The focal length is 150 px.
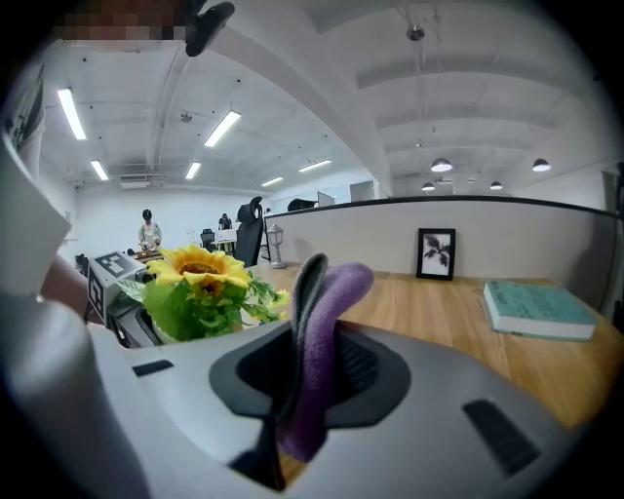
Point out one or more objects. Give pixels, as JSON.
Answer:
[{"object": "white partition", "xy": [526, 244]}]

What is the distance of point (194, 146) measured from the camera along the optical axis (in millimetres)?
2836

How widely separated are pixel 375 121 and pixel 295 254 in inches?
159.11

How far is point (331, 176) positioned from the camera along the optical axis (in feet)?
16.808

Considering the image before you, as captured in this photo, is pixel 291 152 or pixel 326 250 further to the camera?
pixel 291 152

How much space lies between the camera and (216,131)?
195.7 centimetres

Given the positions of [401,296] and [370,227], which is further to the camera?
[370,227]

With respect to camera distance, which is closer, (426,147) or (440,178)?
(426,147)

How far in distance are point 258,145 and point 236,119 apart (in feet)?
6.642

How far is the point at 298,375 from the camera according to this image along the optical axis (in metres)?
0.077

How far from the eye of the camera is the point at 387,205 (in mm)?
450

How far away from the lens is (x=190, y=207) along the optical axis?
4.184m

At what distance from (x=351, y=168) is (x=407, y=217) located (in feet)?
16.840

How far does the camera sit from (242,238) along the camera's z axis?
41.62 inches

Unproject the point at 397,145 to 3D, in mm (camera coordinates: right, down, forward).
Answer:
(2628, -3077, 3591)

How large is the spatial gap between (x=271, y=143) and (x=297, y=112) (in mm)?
1320

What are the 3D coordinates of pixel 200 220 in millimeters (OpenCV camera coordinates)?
(-3969, -904, 4470)

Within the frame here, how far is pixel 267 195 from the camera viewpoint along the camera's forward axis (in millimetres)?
6137
